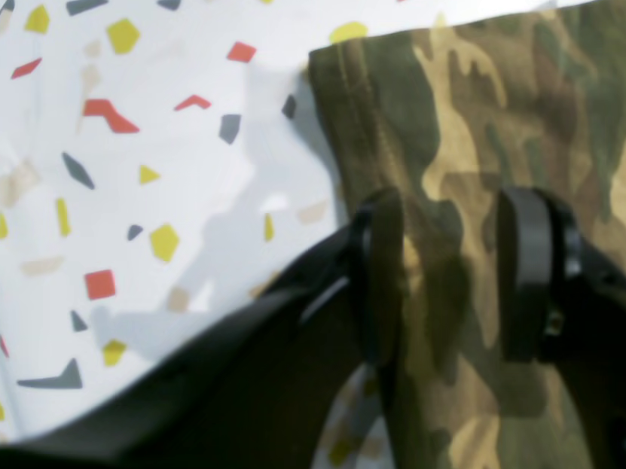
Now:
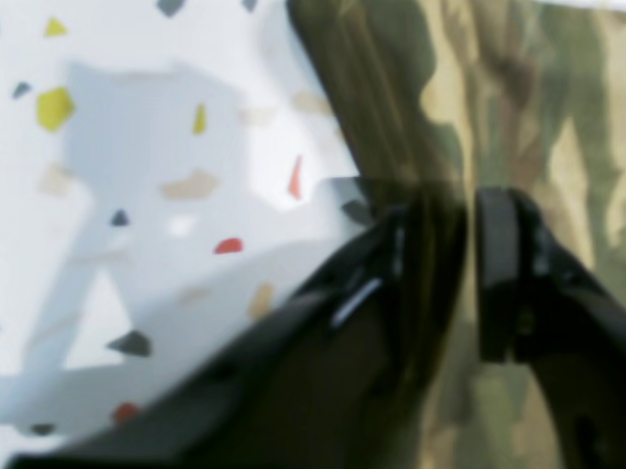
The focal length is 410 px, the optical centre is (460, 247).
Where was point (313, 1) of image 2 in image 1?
[334, 94]
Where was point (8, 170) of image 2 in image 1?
[137, 298]
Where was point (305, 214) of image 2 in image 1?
hidden
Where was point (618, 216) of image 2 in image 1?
out of view
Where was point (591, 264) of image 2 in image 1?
out of view
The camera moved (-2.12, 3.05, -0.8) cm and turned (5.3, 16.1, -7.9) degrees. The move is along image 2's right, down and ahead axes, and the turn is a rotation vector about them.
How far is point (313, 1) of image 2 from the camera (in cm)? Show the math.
Same point in image 1: (334, 94)
Lens distortion: small
With the camera's turn undone = (334, 94) rotated by (-5.3, -16.1, 7.9) degrees = (223, 94)
Parallax in y = 94 − 1 = 93 px
Pixels from centre = 94 − 247 = -153 px
Depth = (focal length × move down − pixels from centre × move ahead) / parallax = (410 × 3.05 − (-153) × (-0.8)) / 93 = (1250.5 − 122.4) / 93 = 1128.1 / 93 = 12.1 cm
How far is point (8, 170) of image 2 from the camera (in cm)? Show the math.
Same point in image 1: (137, 298)
Lens distortion: too large to triangulate
Depth ≈ 10.4 cm
